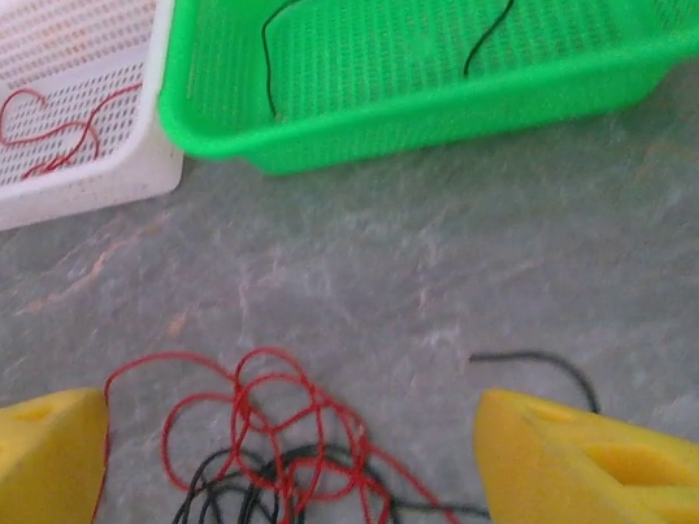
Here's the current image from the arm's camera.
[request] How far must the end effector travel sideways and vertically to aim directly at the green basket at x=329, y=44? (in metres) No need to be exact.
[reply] 0.04 to the right; 0.01 up
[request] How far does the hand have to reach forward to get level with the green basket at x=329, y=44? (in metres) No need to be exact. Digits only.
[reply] 0.42
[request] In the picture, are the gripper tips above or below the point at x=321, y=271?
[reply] below
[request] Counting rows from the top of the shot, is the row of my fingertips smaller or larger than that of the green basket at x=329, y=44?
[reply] larger
